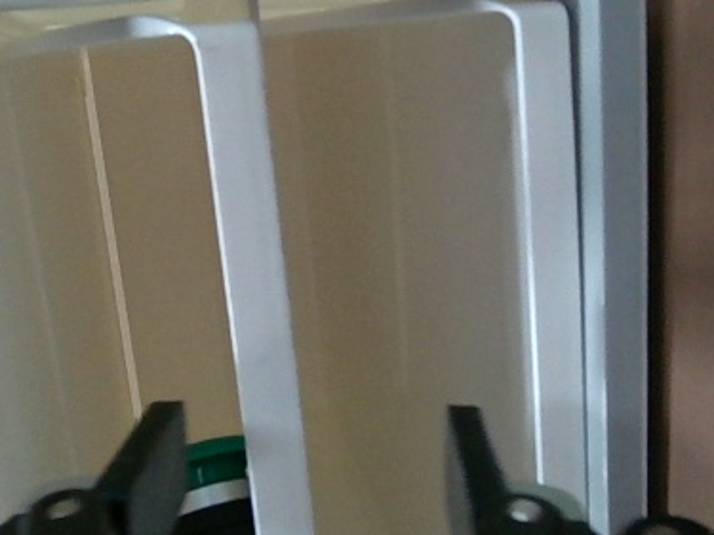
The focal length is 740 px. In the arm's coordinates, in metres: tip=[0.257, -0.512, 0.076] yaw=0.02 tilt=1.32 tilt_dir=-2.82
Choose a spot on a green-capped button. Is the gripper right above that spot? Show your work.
Green-capped button: pixel (206, 480)
Going straight down, the gripper lands at: (543, 417)
Error right in the picture ≈ -0.043 m
Error up in the picture ≈ -0.036 m
Picture right, in the arm's axes = (cos(yaw), sin(yaw)) = (cos(0.02), sin(0.02)) = (1.000, 0.020)
Picture up, in the arm's axes = (-sin(yaw), cos(yaw)) = (-0.020, 1.000)
Move = error right · picture right + error up · picture up = -0.043 · (1.000, 0.020) + (-0.036) · (-0.020, 1.000) = (-0.042, -0.037) m
Target = tip + move = (0.257, -0.512) + (-0.042, -0.037) = (0.215, -0.549) m
Length of the move = √((-0.042)² + (-0.037)²) = 0.056 m
Lined up (within 0.02 m)? 0.056 ≥ 0.02, so no
